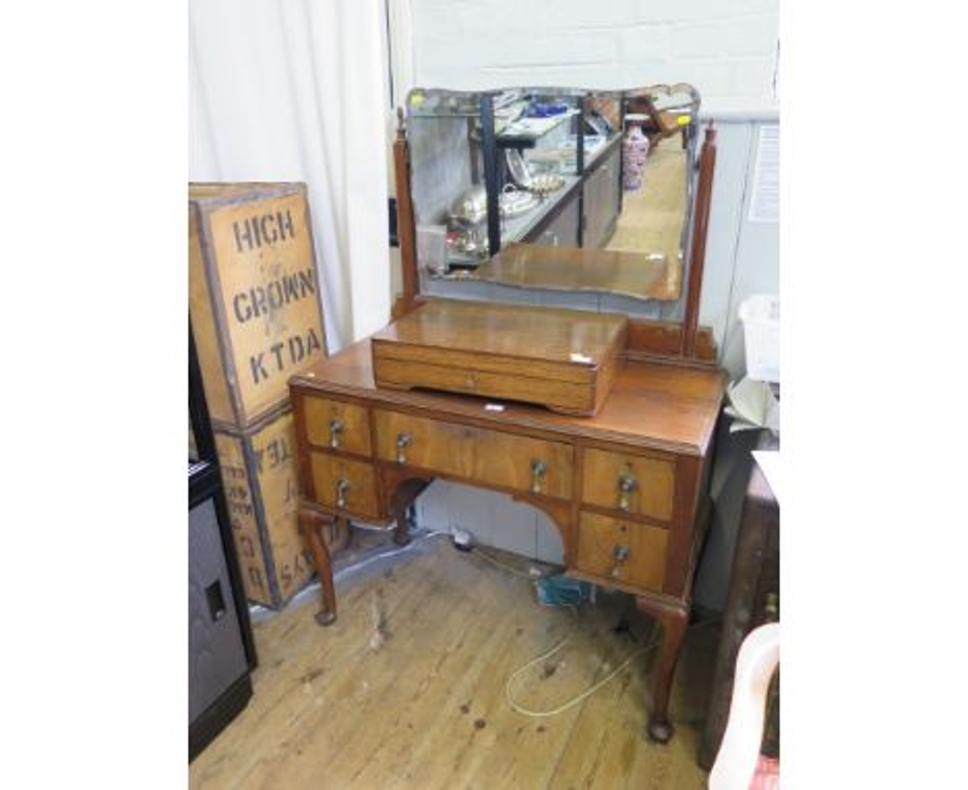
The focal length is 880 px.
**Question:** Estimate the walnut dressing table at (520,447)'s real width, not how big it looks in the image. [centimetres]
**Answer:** 98.8 cm

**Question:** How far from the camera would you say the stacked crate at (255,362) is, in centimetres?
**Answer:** 238.0 cm

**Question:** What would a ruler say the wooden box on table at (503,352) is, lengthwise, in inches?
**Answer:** 22.5 in

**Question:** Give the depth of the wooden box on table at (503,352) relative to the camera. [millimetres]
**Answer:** 1977 mm

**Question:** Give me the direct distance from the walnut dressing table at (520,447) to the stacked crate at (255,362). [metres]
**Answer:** 0.820 m

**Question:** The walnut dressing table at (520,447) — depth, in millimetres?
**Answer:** 2012 mm

